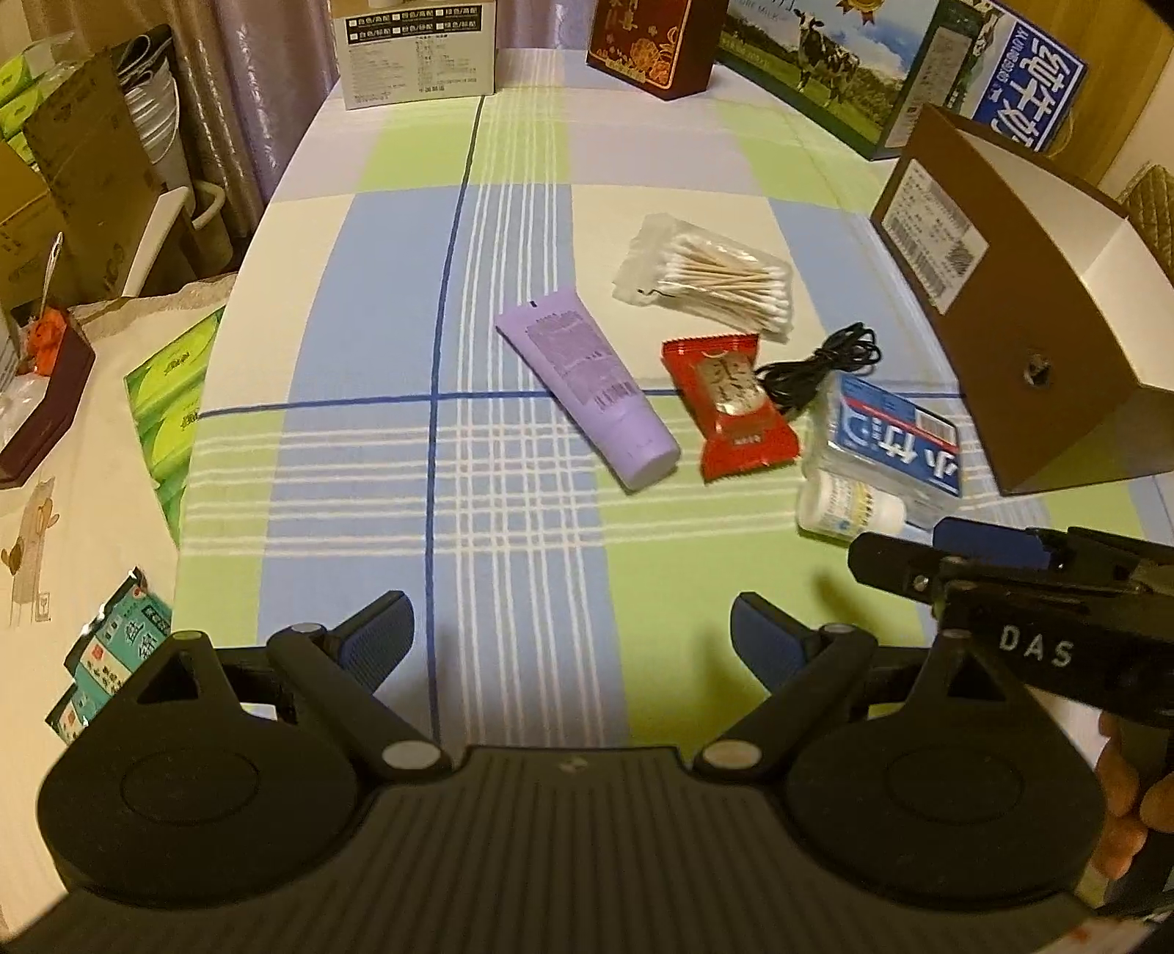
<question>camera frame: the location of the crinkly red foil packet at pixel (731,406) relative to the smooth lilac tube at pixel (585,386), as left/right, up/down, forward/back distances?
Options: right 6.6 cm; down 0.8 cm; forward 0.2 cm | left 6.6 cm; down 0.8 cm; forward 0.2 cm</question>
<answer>right 6.6 cm; down 0.8 cm; forward 0.2 cm</answer>
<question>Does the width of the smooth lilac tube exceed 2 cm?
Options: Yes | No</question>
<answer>Yes</answer>
